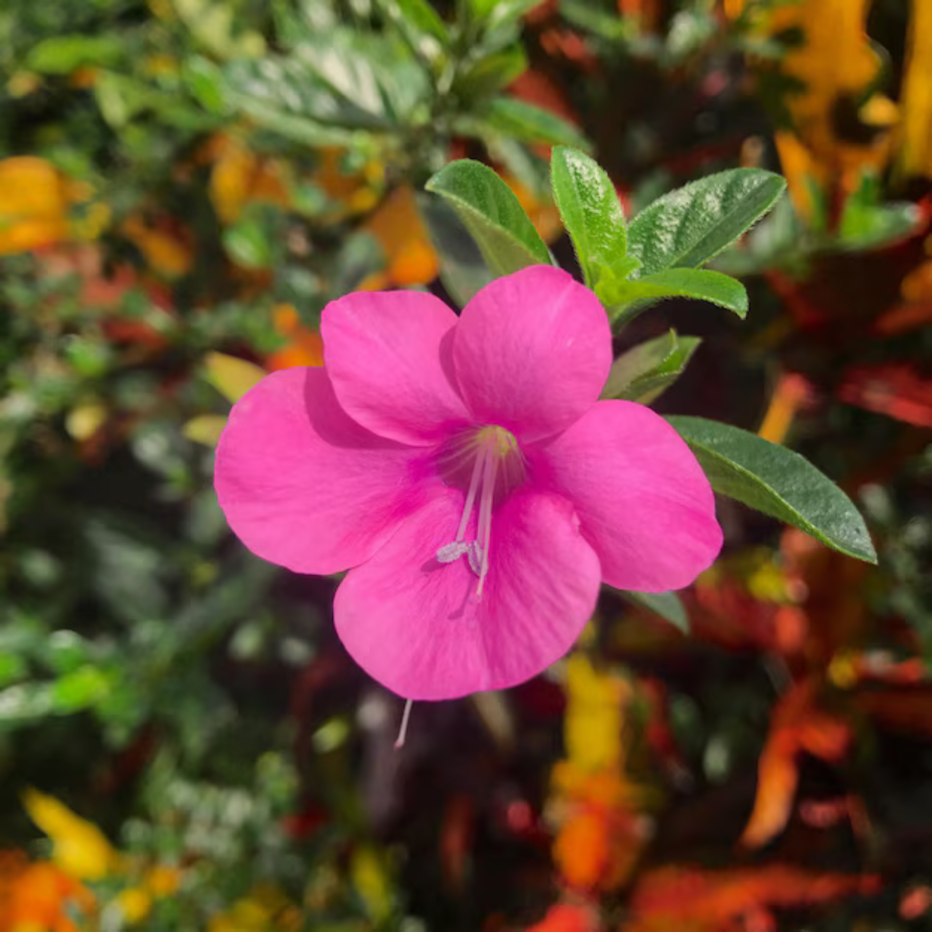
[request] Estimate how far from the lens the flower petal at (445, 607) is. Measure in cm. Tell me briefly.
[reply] Depth: 11.4 centimetres.
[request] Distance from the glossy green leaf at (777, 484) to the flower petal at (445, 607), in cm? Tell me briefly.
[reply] I'd say 3.0 centimetres.
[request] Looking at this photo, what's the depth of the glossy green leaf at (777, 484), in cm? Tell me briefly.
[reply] 11.1 centimetres or so.
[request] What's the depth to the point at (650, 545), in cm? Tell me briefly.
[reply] Estimated at 10.6 centimetres.
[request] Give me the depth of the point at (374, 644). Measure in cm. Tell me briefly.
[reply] It's roughly 11.2 centimetres from the lens.
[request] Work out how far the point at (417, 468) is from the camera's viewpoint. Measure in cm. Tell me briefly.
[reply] Depth: 12.1 centimetres.
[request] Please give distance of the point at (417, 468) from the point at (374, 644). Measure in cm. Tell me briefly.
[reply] About 1.8 centimetres, straight-line.
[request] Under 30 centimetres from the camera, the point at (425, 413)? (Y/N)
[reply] Y.
